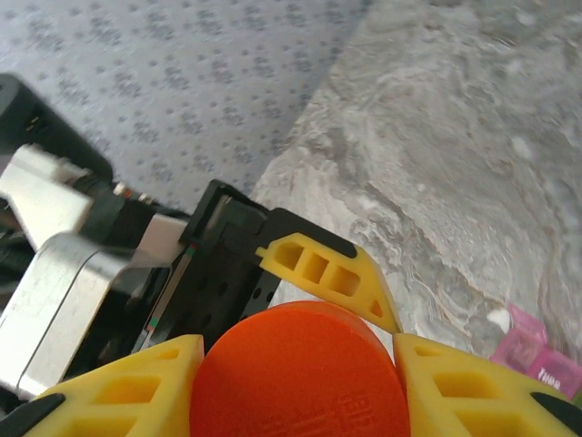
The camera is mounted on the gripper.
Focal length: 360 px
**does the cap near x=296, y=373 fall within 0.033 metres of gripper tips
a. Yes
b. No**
a.

